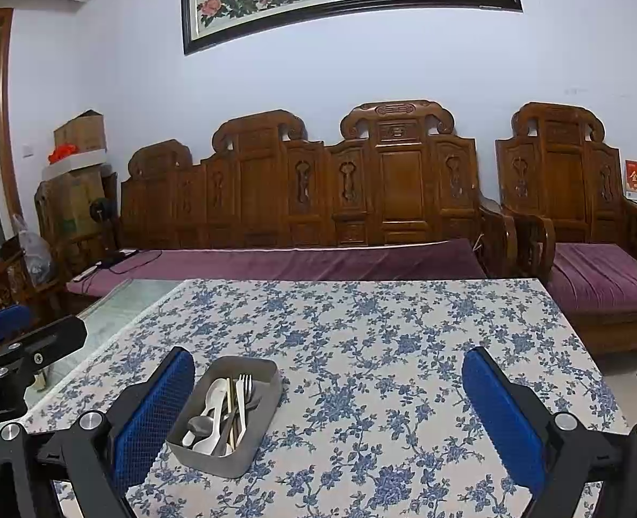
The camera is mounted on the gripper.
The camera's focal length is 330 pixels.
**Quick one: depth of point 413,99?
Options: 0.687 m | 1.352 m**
1.352 m

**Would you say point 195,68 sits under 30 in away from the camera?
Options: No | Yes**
No

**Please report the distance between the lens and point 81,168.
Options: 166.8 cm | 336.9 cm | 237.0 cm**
166.8 cm

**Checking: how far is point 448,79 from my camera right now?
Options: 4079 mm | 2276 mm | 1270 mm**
1270 mm

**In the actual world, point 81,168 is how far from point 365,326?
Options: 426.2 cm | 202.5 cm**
202.5 cm

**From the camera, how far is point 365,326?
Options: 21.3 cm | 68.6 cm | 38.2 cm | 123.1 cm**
68.6 cm

